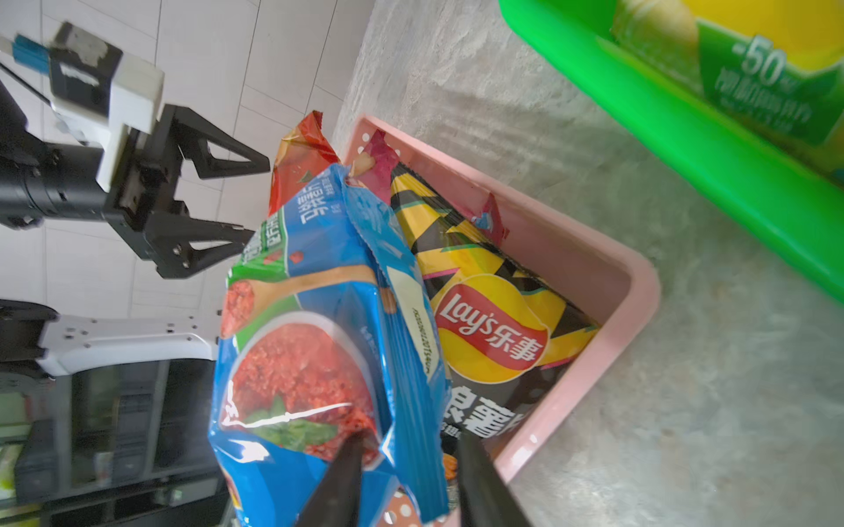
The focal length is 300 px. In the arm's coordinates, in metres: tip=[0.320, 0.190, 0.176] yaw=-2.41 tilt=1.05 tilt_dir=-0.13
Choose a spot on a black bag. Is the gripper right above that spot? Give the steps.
Black bag: pixel (493, 329)
Spot straight below the gripper: (412, 446)
Gap right in the image ≈ -0.006 m, after correcting for the viewing angle (in raw pixels, the point is right of the landing spot)
Gap up in the image ≈ 0.039 m
Image right, in the arm's axes = (cos(yaw), sin(yaw)) = (cos(-2.41), sin(-2.41)) = (-0.744, -0.668)
Image up, in the arm's axes = (-sin(yaw), cos(yaw)) = (0.668, -0.744)
Move = gap right × image right + gap up × image up = -0.006 × (-0.744, -0.668) + 0.039 × (0.668, -0.744) = (0.031, -0.025) m
New position = tip + move = (0.320, 0.190) + (0.031, -0.025) = (0.351, 0.165) m
Distance to move = √(0.031² + (-0.025)²) = 0.040 m
Lined up (within 0.02 m)? 0.040 ≥ 0.02, so no
